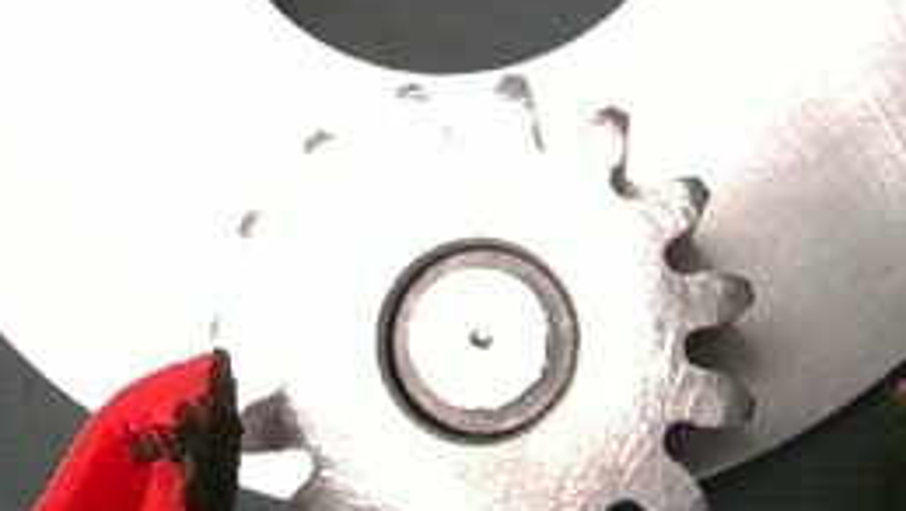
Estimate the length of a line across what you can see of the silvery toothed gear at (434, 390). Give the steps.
True size ~ 3.7 cm
Edges: (298, 510), (672, 183)
Size in the image = sqrt((672 - 298)**2 + (510 - 183)**2) = 497 px
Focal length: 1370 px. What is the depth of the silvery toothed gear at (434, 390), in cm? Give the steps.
Distance from the camera = focal length * true size / size in the image = 1370 * 3.7 / 497 = 10.2 cm
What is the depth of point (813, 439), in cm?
13.2
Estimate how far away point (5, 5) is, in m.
0.143
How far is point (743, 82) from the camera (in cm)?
13.5
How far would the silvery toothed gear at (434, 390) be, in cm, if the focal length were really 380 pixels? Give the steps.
Distance from the camera = focal length * true size / size in the image = 380 * 3.7 / 497 = 2.8 cm
